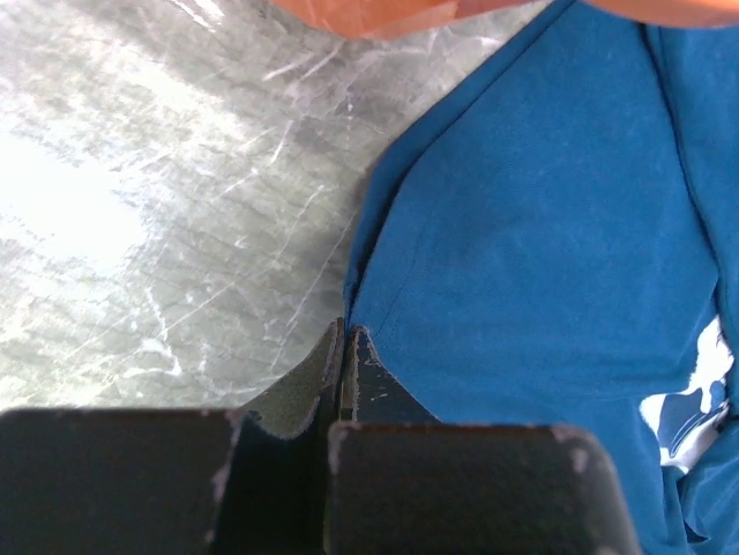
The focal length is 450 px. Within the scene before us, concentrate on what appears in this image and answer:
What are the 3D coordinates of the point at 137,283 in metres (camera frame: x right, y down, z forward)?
(-0.102, 0.002, 0.199)

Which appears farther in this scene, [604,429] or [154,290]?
[604,429]

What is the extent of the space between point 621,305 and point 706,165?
10.0 cm

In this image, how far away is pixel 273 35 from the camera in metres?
0.186

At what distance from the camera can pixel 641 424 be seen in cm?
33.6

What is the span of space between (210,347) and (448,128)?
0.158 metres

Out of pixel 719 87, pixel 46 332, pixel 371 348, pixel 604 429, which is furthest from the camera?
pixel 604 429

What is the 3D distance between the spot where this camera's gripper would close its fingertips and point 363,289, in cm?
7.8

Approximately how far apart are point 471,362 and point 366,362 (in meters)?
0.170

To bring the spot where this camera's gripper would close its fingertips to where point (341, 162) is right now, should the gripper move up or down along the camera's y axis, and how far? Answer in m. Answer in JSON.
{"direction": "up", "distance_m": 0.073}

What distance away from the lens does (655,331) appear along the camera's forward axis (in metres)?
0.310

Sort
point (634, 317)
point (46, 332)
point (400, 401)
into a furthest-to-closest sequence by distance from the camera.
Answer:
point (634, 317)
point (46, 332)
point (400, 401)

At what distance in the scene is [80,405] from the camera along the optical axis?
0.701 ft

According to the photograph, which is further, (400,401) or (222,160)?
(222,160)

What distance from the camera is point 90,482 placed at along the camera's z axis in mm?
31

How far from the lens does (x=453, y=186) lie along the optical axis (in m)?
0.232

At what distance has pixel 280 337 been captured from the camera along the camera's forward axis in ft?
0.751

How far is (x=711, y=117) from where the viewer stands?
0.266 meters

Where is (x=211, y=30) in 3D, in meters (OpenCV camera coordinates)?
(-0.062, -0.100, 0.179)

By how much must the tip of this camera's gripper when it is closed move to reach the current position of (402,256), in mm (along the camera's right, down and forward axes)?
(24, -30, 83)

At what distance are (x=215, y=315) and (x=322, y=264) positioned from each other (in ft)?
0.186

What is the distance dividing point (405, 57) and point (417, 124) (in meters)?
0.030

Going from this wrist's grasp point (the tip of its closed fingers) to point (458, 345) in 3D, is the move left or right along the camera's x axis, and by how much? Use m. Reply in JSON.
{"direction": "right", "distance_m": 0.057}

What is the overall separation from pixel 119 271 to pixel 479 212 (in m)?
0.176

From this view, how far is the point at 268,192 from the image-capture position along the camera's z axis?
20.5 centimetres

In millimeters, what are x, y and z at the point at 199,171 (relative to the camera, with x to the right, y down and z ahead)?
(-72, -47, 193)

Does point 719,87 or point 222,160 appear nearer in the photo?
point 222,160
